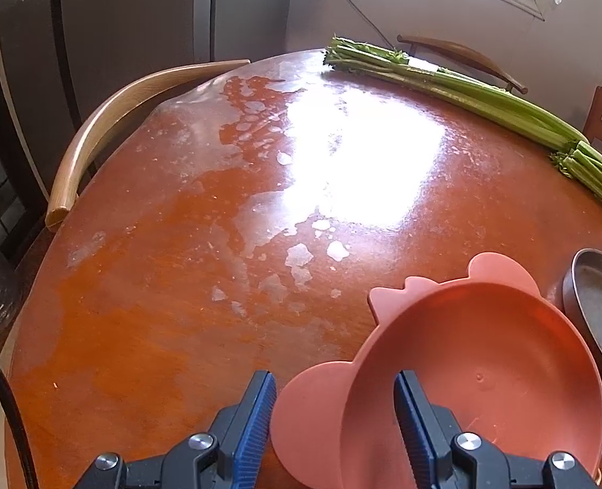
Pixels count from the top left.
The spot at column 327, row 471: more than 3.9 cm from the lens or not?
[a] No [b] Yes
b

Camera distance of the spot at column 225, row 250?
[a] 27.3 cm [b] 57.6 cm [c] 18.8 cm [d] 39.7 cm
c

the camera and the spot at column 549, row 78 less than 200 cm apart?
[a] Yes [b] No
a

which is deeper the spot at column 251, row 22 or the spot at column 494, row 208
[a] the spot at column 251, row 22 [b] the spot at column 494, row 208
a

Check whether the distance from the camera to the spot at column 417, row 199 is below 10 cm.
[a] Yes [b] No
b

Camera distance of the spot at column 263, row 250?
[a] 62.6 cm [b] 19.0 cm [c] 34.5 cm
b

